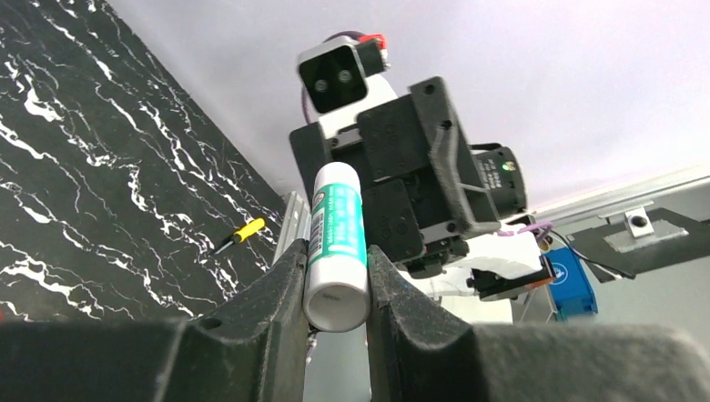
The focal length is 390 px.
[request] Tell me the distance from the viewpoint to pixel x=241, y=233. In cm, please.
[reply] Roughly 66.0 cm.
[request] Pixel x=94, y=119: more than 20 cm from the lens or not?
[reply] Yes.
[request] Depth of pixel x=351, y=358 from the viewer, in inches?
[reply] 34.2 in from the camera.
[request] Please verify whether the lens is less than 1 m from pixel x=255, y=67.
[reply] Yes.
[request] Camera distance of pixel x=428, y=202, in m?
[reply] 0.248 m from the camera.
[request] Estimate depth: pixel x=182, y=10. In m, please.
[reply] I'd say 0.618 m.
